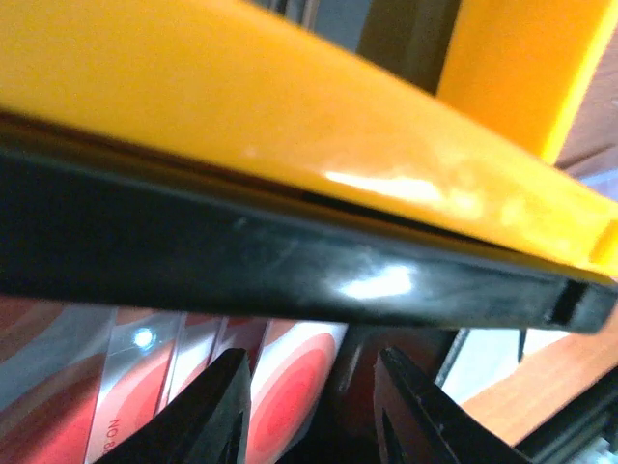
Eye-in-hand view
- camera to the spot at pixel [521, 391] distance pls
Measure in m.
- 0.238 meters.
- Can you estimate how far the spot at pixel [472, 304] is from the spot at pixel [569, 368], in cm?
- 25.9 centimeters.
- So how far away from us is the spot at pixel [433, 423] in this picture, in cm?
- 5.9 centimeters.
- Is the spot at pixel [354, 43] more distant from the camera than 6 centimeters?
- Yes.
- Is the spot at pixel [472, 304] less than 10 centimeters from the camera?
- Yes.
